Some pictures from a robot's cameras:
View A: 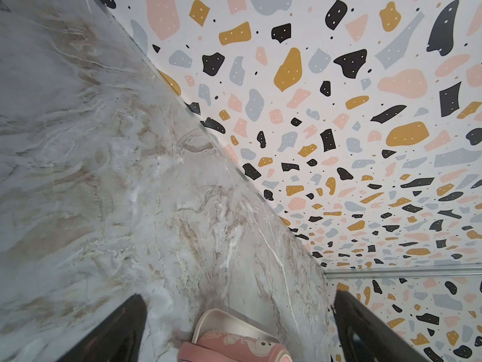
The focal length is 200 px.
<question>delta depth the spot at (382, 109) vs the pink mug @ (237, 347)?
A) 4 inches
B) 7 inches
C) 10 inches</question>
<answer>A</answer>
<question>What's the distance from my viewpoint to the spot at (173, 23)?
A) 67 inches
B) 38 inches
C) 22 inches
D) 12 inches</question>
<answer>D</answer>
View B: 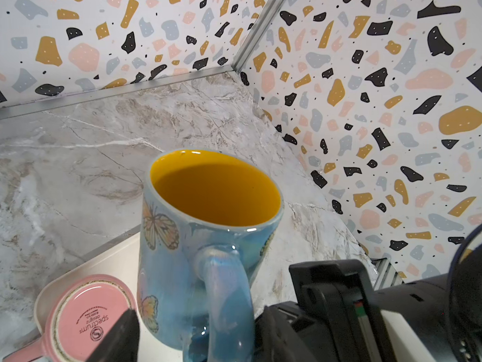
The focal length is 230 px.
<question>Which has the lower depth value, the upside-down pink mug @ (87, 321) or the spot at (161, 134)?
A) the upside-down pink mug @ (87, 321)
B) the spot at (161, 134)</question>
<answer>A</answer>
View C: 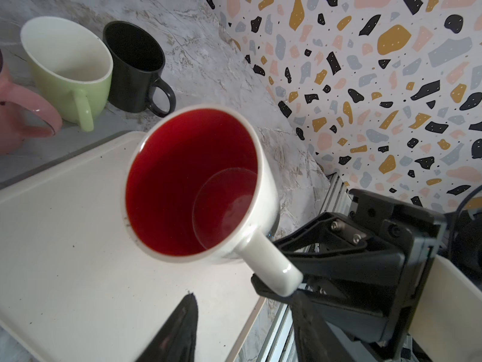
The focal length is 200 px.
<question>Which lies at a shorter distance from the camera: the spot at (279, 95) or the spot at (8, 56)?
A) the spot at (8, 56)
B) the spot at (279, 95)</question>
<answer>A</answer>
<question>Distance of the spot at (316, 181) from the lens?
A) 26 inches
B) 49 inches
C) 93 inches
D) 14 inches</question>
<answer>A</answer>
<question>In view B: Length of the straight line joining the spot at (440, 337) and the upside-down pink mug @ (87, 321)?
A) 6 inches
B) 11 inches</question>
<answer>B</answer>
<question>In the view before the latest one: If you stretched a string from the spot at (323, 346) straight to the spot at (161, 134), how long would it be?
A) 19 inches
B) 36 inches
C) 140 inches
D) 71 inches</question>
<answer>A</answer>
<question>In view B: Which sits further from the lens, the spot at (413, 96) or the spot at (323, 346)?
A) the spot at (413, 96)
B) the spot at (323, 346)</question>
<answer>A</answer>
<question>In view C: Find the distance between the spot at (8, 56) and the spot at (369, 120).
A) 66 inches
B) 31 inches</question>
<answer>B</answer>
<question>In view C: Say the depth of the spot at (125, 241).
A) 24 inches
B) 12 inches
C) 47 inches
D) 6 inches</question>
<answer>B</answer>
